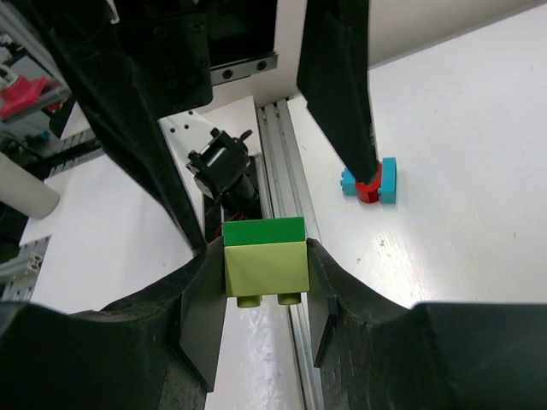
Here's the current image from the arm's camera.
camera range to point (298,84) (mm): 181
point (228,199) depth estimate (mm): 544
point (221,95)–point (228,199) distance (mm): 328
